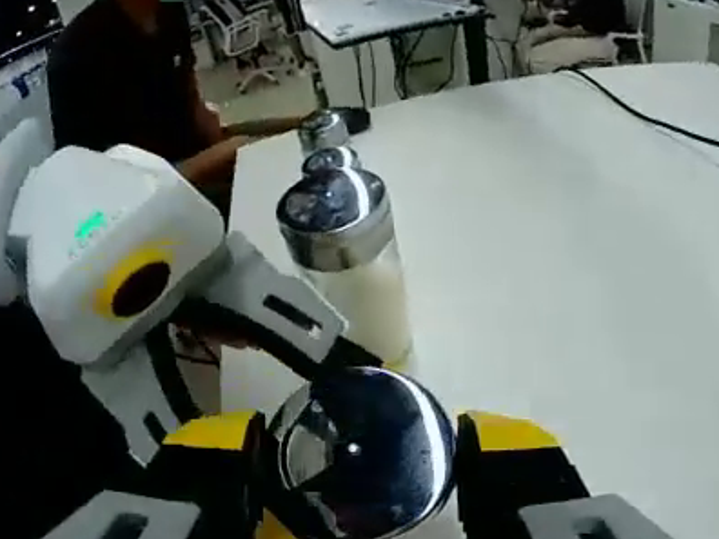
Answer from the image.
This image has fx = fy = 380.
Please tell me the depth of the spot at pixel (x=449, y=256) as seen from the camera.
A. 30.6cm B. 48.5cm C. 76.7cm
A. 30.6cm
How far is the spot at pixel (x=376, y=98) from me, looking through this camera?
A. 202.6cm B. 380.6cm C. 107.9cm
A. 202.6cm
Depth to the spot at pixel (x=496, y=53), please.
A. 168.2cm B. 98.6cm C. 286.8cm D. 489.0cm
A. 168.2cm
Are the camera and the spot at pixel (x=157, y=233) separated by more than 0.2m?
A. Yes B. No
B. No
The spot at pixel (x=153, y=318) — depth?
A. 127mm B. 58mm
A. 127mm
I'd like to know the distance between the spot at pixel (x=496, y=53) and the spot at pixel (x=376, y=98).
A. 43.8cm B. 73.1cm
B. 73.1cm
